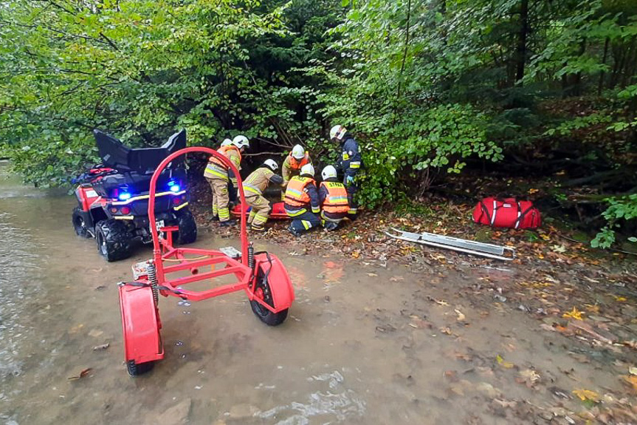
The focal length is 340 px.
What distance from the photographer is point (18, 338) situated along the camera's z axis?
131 inches

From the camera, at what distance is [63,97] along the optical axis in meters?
6.83

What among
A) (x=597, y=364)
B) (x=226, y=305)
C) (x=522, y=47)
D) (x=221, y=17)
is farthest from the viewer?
(x=221, y=17)

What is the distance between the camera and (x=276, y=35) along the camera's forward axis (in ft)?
26.5

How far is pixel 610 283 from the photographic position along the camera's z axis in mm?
4055

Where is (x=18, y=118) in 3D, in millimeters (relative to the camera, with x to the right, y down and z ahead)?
(-5299, -1654, 6031)

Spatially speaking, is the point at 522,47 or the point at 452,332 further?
the point at 522,47

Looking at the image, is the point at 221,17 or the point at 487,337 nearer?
the point at 487,337

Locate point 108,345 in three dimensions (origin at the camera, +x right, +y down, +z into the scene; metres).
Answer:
(-1.97, 1.24, 3.20)

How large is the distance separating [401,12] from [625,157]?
4170mm

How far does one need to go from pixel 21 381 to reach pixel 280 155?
24.7 ft

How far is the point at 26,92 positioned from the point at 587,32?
878 cm

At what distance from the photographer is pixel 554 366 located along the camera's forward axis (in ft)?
9.12

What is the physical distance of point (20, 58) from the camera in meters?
6.10

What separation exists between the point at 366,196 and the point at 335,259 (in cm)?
199

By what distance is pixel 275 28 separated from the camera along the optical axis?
809 cm

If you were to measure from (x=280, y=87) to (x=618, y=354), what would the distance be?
7598 millimetres

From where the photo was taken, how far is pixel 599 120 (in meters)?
5.07

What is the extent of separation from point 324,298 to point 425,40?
4.34 metres

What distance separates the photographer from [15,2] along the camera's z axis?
20.1 ft

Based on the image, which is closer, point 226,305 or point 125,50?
point 226,305

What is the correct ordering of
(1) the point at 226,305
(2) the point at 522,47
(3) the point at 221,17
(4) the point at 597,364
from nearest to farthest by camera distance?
1. (4) the point at 597,364
2. (1) the point at 226,305
3. (2) the point at 522,47
4. (3) the point at 221,17

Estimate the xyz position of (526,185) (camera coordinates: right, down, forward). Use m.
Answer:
(3.92, -0.50, 6.44)
